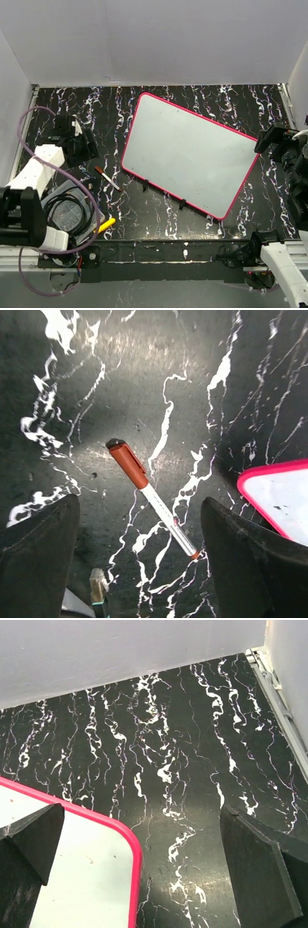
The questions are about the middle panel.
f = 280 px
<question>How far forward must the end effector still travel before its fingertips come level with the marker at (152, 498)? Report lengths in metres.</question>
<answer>0.047 m.</answer>
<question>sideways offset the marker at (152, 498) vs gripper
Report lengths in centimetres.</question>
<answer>Right by 1.0 cm.</answer>
